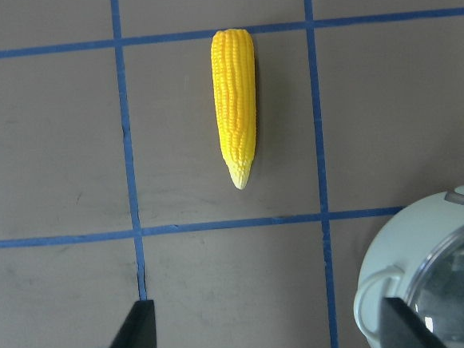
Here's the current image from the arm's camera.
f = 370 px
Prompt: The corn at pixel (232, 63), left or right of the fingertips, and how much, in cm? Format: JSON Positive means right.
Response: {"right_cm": -1.6}

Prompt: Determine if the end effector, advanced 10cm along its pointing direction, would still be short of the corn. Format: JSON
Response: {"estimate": true}

